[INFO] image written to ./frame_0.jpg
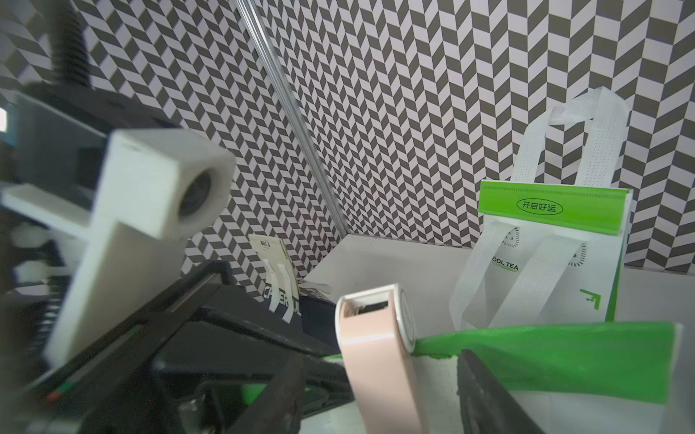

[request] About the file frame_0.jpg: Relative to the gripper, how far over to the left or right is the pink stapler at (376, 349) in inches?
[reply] Right: 0.1 inches
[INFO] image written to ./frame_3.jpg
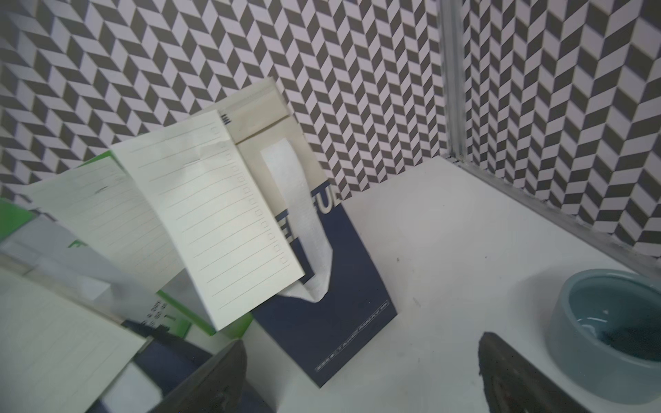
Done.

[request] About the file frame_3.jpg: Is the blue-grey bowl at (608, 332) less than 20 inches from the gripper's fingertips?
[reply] Yes
